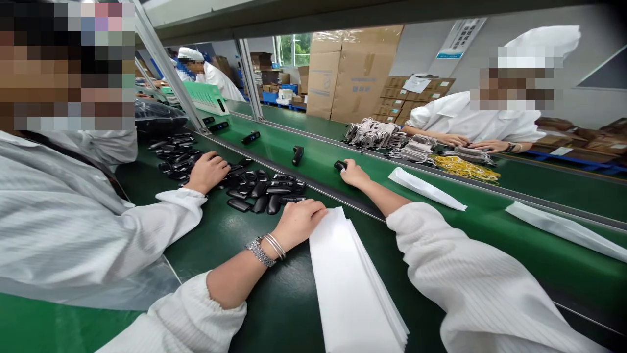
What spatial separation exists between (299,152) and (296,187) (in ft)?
0.792

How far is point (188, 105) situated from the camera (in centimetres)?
66.3

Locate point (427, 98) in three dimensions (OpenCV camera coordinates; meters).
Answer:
(1.741, -1.562, 2.290)

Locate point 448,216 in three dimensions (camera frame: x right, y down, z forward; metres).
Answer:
(0.375, 0.140, 0.417)

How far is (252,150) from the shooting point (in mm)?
651

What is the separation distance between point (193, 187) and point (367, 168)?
55.9cm

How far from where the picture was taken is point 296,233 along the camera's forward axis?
0.259 metres

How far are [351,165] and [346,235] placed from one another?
255 mm

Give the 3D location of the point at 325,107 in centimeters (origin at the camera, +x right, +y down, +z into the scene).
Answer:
(10.9, -66.9, 111.1)

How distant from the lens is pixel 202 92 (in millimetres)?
1016

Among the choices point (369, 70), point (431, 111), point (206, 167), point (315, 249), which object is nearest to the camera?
point (315, 249)

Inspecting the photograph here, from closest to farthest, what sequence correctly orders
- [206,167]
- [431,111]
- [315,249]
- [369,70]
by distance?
1. [315,249]
2. [206,167]
3. [431,111]
4. [369,70]

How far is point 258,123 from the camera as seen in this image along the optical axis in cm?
101.5

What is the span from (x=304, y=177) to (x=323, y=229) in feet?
0.786

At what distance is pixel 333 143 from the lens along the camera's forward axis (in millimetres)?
729

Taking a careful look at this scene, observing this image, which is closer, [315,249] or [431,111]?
[315,249]

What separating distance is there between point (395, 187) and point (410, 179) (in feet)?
0.174

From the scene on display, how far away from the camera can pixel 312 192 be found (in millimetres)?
434

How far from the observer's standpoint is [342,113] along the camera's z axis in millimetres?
1107

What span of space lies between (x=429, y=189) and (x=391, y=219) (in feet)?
0.813

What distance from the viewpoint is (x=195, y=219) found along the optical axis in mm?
333

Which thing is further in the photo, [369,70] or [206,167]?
[369,70]
